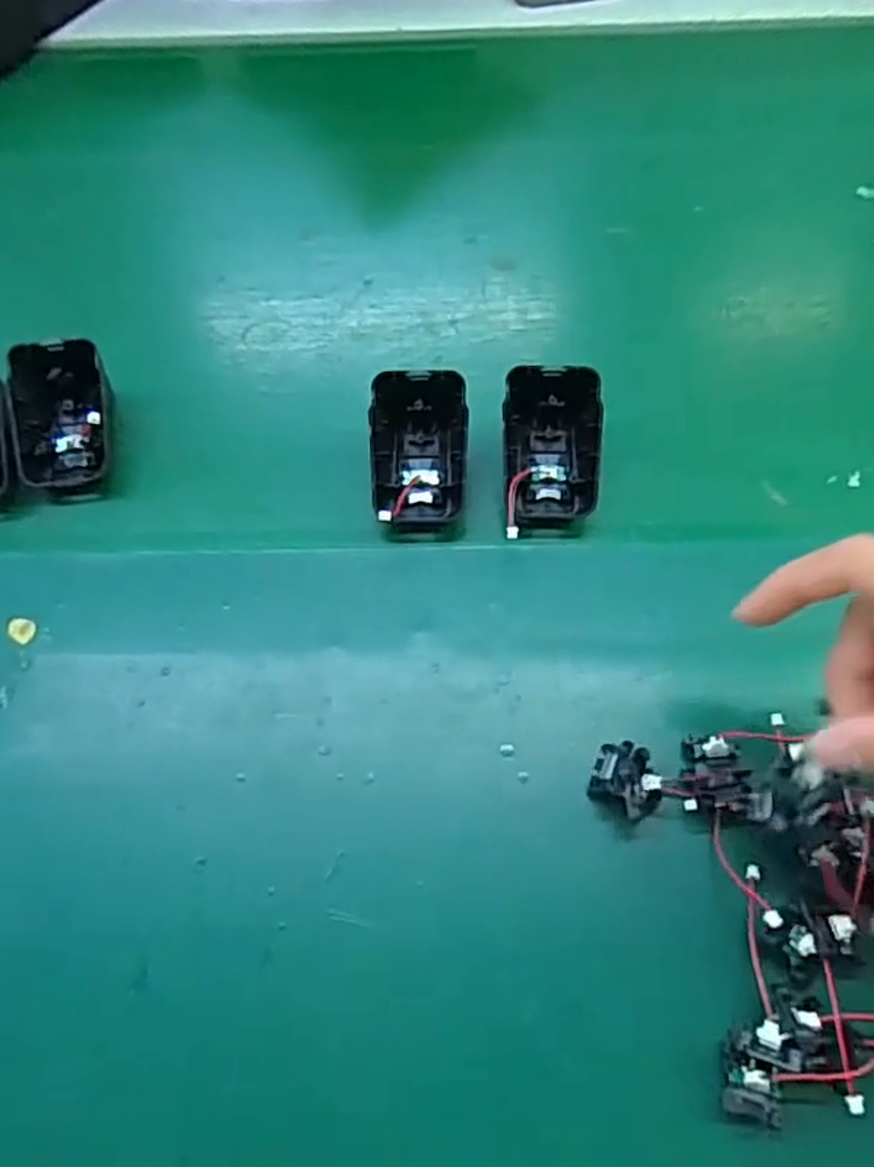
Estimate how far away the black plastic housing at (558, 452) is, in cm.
38.7
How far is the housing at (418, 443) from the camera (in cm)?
38.6
